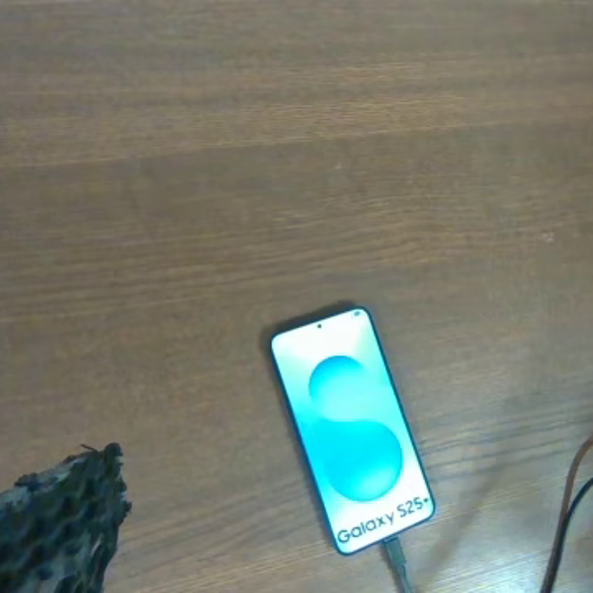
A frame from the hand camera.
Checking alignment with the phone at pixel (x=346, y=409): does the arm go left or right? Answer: Left.
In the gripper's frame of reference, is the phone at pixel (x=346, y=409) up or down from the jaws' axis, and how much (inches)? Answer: Down by 6.3 inches.
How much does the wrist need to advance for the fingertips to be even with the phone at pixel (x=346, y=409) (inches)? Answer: ~9.0 inches.
